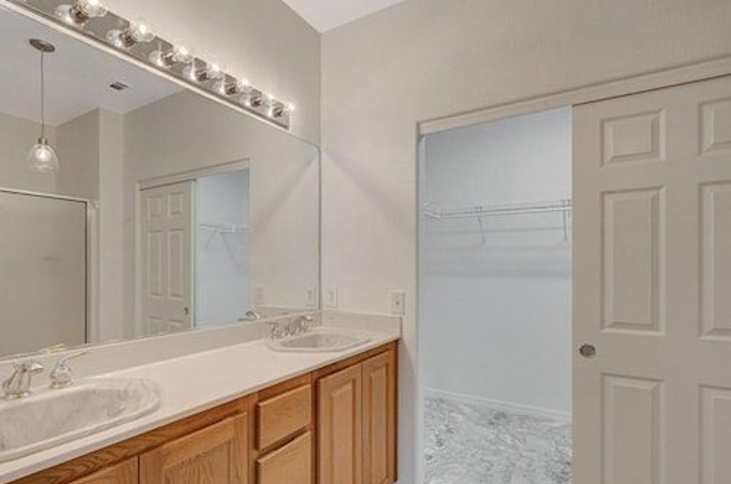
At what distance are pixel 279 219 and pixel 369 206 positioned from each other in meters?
0.52

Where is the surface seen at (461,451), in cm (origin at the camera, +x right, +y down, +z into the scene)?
(65, 143, 255)

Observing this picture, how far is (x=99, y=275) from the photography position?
4.66 feet

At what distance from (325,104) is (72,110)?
1.38 meters

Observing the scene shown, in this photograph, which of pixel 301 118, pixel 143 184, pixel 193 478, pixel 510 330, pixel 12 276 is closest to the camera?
pixel 193 478

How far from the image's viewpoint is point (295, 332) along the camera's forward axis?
2103 mm

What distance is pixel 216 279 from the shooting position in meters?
1.85

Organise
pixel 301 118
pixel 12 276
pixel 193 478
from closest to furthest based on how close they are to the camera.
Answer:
pixel 193 478
pixel 12 276
pixel 301 118

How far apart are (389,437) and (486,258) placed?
6.16 ft

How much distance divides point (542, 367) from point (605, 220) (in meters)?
1.86

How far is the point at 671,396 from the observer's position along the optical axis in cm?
150

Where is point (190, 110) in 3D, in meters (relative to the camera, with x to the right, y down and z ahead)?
(-0.76, -0.57, 1.72)

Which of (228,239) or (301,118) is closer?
(228,239)

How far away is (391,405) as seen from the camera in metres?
2.00

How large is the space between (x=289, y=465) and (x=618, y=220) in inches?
63.9

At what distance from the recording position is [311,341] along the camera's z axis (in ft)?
6.82

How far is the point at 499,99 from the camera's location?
75.3 inches

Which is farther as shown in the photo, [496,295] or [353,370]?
[496,295]

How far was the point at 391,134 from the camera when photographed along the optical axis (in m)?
2.20

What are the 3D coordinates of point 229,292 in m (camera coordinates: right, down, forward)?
(-0.68, 0.26, 1.91)

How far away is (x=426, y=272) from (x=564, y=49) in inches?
88.1

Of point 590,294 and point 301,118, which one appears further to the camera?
point 301,118

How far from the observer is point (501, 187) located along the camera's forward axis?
3.31 metres
